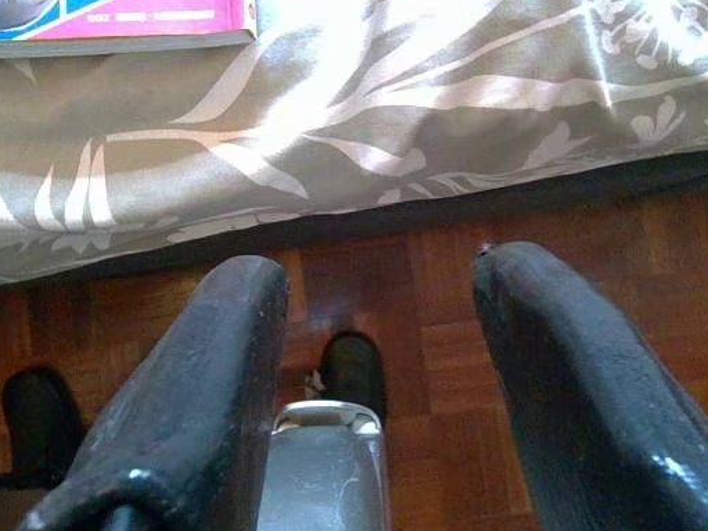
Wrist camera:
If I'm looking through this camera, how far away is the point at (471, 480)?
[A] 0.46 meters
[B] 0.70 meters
B
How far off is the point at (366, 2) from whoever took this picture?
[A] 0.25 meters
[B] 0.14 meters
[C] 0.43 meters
A
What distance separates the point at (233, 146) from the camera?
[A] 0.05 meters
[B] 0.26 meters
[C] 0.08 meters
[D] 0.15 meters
B
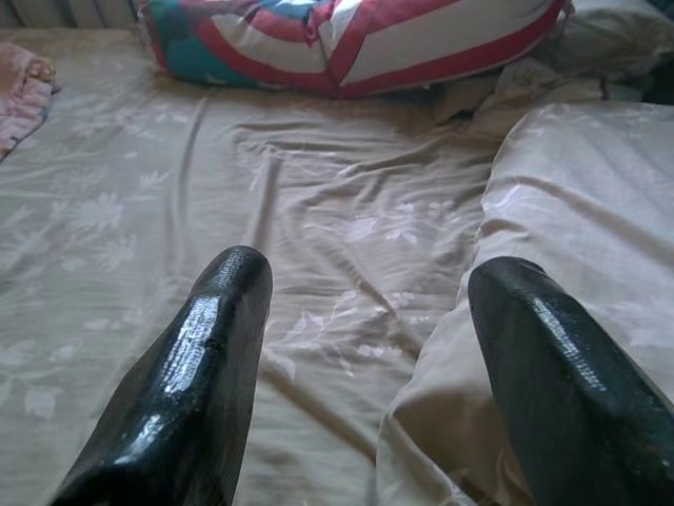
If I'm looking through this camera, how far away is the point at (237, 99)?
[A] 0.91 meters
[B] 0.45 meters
A
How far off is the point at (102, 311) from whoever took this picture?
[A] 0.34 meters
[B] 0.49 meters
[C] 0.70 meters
B
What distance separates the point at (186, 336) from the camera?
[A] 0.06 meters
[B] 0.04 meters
A
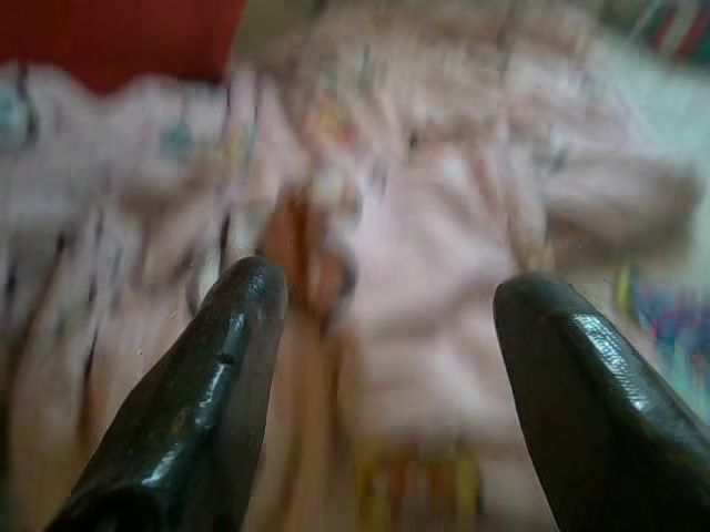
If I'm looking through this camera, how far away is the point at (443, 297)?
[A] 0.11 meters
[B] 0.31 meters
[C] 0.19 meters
B
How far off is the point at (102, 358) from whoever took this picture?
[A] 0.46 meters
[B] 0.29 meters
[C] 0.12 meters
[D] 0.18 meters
B
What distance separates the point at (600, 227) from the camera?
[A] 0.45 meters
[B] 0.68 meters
A
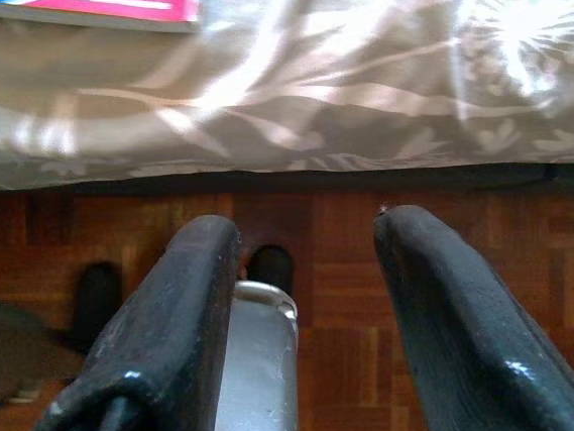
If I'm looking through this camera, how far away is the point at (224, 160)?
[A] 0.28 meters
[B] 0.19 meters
A
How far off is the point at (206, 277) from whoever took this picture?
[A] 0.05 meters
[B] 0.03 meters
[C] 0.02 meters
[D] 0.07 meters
D
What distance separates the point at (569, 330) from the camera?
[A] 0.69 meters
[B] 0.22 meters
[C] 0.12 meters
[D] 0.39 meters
A
